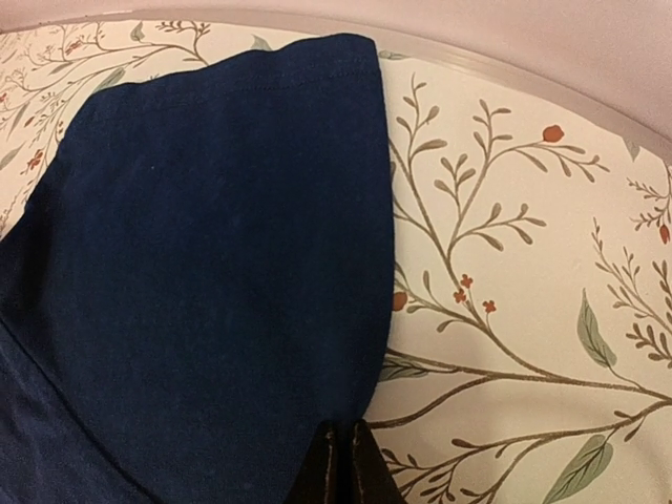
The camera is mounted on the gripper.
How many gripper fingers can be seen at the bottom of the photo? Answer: Two gripper fingers can be seen.
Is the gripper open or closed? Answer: The gripper looks closed, with its tips close together.
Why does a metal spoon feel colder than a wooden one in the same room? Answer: Metal conducts heat away from your hand faster than wood does.
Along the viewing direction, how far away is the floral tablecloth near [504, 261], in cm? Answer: 10.6 cm
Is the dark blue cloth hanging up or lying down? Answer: Lying down
